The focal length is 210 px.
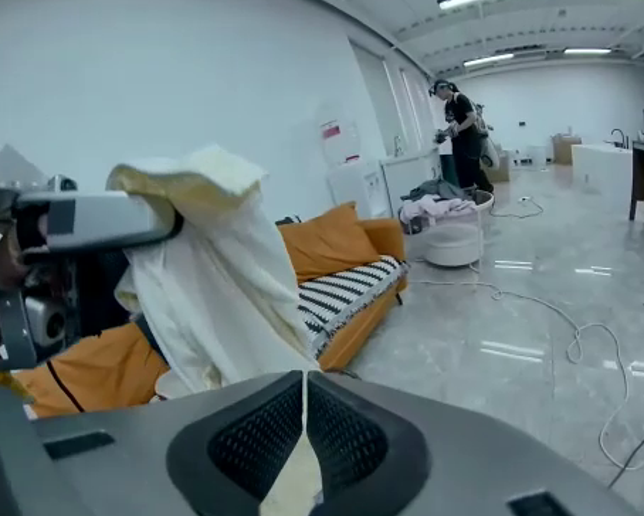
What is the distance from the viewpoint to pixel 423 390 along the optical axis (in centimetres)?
69.8

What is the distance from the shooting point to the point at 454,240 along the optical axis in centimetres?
130.8

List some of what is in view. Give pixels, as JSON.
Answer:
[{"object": "garment", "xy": [216, 275]}]

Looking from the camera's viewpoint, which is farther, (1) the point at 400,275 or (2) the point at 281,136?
(2) the point at 281,136

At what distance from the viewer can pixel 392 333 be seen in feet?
3.362

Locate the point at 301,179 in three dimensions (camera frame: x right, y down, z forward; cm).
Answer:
(-13.7, -54.0, 142.0)

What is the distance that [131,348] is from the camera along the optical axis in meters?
0.551

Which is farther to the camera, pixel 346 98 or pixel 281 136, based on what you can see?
pixel 346 98

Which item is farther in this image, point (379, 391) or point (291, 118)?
point (291, 118)

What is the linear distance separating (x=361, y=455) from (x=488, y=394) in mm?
895

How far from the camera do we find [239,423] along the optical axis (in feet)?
0.187

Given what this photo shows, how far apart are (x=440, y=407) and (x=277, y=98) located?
168.4cm

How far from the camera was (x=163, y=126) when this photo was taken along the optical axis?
78.5 cm

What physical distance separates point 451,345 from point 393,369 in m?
0.292

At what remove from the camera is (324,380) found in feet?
0.299

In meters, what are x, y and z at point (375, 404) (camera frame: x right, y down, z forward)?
(0.021, 0.055, 0.069)

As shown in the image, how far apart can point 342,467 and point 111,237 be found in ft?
0.484

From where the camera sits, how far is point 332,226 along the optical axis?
1.022 m
